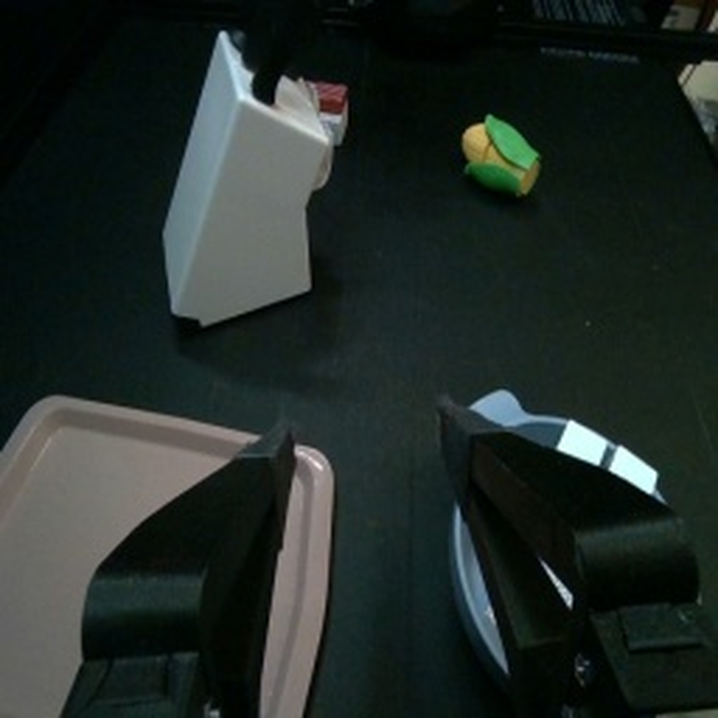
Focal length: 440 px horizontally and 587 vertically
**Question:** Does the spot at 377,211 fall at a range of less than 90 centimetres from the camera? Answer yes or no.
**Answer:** yes

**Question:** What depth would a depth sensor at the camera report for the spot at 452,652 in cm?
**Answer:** 25.4 centimetres

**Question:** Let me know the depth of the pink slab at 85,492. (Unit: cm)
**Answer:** 28.5 centimetres

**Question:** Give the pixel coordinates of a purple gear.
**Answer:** not in frame

